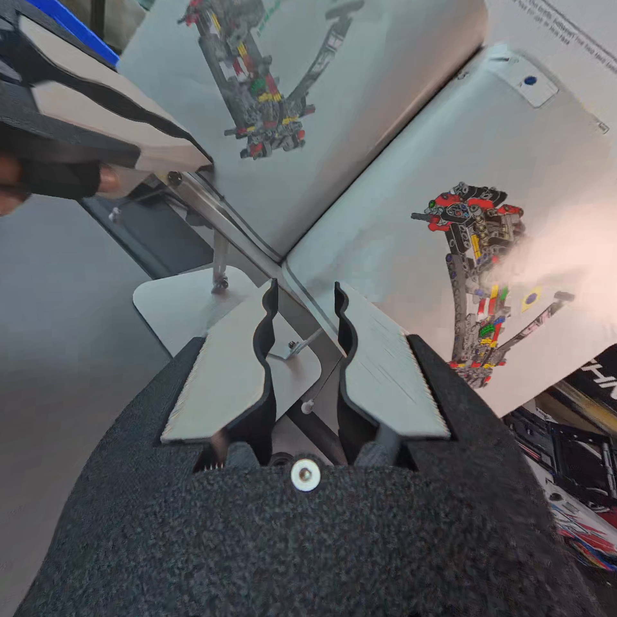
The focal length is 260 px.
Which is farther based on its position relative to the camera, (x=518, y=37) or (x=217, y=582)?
(x=518, y=37)

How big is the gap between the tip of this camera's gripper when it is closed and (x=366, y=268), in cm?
5.3

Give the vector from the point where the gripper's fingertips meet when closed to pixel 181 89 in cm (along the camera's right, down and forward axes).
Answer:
(-10.1, -16.0, 5.3)

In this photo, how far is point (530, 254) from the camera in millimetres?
166

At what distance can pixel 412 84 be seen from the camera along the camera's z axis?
17.0cm

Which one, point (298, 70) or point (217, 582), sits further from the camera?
point (298, 70)

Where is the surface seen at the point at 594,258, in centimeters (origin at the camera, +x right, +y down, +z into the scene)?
(18.3, -3.2, 16.6)

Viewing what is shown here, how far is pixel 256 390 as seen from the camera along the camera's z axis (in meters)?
0.073

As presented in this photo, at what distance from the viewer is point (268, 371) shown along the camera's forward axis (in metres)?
0.080

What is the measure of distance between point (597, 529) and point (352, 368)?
39.8 cm

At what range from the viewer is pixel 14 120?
0.103 meters

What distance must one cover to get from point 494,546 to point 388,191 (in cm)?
18.5

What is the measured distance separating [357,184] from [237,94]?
0.114 metres

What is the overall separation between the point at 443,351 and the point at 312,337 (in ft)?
0.479

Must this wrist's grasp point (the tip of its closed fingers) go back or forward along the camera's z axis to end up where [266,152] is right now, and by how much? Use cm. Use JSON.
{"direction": "forward", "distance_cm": 3.7}

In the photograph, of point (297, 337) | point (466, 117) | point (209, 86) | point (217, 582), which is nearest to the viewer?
point (217, 582)

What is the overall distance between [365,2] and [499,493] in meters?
0.258

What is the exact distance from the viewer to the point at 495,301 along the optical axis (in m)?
0.172

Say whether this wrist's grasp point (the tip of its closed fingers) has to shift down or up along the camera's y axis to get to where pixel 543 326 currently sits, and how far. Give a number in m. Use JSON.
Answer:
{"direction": "down", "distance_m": 0.027}

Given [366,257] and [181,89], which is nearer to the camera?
[366,257]

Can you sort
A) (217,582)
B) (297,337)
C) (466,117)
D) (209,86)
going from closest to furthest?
(217,582) → (466,117) → (209,86) → (297,337)

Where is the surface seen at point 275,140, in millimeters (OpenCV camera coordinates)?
(-24, -121, 187)

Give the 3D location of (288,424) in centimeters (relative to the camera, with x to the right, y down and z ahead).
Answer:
(-2.4, 13.5, 30.1)

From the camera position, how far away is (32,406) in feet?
0.656

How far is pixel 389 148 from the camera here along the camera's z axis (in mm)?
179

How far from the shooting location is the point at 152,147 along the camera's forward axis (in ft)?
0.497

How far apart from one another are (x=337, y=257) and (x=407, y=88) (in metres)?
0.119
